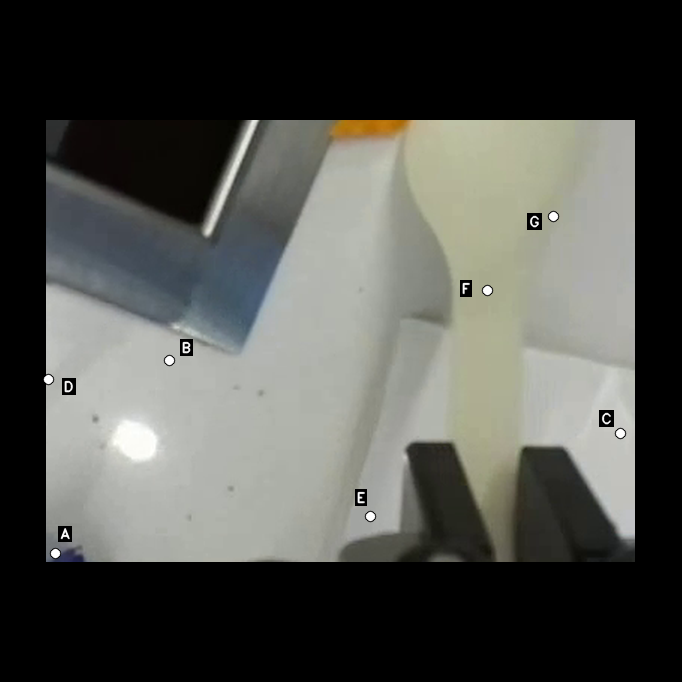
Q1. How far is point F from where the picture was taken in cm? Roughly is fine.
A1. Roughly 20 centimetres.

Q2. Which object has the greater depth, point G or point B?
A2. Point G.

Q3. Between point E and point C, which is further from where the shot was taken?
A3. Point C.

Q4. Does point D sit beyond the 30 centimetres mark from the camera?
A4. No.

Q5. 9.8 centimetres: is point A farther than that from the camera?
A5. Yes.

